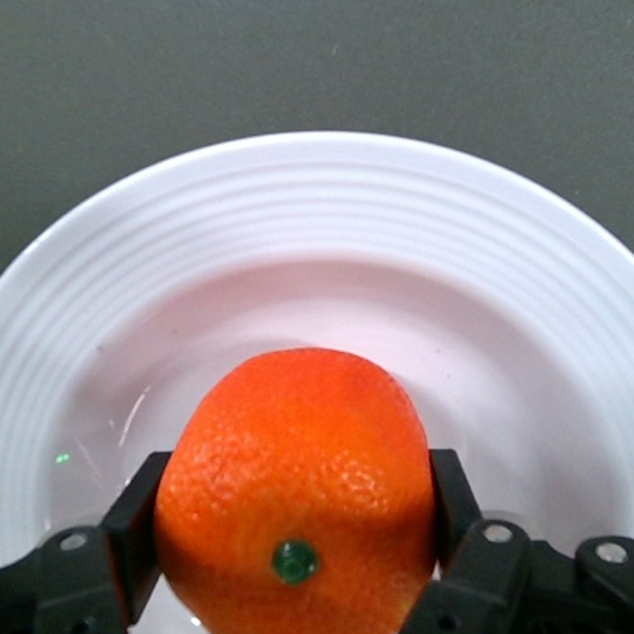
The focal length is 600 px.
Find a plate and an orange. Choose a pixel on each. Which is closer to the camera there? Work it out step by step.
Plate: pixel (545, 355), depth: about 15.8 cm
Orange: pixel (295, 523), depth: about 11.4 cm
Depths: 11.4 < 15.8
Closer: orange
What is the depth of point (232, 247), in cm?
15.2
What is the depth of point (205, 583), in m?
0.117
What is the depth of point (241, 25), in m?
0.170
